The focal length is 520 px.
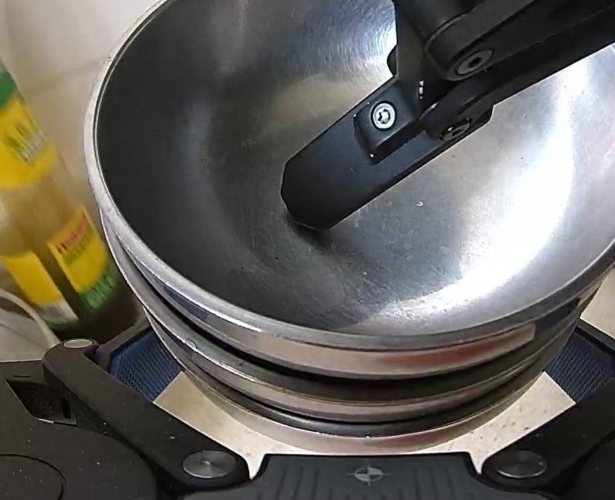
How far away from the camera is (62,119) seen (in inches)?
14.32

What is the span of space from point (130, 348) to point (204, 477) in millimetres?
51

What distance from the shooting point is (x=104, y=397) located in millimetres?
81

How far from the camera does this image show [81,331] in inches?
13.90

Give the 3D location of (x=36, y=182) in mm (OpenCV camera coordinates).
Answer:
(-177, -38, 309)

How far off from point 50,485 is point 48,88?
0.362 metres

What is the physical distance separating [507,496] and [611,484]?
0.044 ft

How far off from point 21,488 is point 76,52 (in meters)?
0.356

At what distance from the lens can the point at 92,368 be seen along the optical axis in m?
0.090

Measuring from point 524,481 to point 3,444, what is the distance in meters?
0.071

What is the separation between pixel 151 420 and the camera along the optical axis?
7.6 centimetres

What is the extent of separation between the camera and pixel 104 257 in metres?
0.357

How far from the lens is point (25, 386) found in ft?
0.286

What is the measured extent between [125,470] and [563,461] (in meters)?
0.057

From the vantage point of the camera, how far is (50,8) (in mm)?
312

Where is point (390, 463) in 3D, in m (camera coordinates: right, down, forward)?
(0.010, 0.028, 0.065)

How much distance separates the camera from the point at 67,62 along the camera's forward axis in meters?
0.340

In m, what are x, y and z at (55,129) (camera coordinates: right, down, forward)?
(-0.197, -0.086, 0.366)
